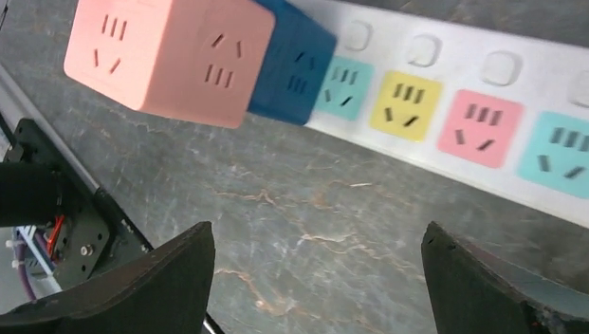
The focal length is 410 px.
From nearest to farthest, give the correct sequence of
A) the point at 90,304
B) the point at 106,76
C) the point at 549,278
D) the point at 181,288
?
1. the point at 90,304
2. the point at 181,288
3. the point at 106,76
4. the point at 549,278

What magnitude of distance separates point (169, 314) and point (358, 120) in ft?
0.539

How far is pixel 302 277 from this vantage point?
0.289 meters

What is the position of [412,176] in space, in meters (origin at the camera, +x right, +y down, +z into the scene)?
(0.074, 0.006, 0.252)

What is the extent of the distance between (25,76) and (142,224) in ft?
0.853

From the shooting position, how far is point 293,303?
29.1 centimetres

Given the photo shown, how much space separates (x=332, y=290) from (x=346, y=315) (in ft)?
0.061

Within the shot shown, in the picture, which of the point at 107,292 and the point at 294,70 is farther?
the point at 294,70

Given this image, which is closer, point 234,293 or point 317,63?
point 317,63

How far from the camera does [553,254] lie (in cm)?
20.8

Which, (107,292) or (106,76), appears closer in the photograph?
(107,292)

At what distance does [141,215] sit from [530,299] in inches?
14.05

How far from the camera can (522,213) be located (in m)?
0.217

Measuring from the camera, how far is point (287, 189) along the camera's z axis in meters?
0.299

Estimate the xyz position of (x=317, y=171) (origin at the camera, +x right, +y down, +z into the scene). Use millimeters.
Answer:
(16, 3, 287)

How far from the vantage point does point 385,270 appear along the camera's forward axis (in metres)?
0.257

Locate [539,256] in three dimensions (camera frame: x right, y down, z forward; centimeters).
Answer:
(13.3, 4.9, 21.2)

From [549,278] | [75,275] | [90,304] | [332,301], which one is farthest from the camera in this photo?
[75,275]

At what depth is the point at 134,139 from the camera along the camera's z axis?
391 millimetres

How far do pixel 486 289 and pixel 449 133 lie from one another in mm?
139

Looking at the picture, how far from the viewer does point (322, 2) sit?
0.257 m

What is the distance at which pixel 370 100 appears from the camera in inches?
9.29

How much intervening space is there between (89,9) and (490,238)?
0.754 ft
